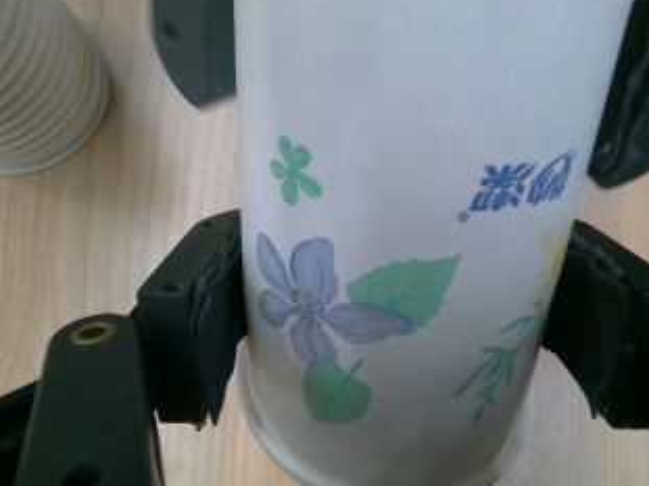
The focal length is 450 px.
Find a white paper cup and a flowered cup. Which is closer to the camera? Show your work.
White paper cup: pixel (3, 63), depth ≈ 13.1 cm
Flowered cup: pixel (424, 88), depth ≈ 5.4 cm
Compare the depths: 5.4 < 13.1
Closer to the camera: flowered cup
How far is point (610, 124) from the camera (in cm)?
6.8
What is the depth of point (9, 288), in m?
0.172
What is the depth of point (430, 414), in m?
0.078
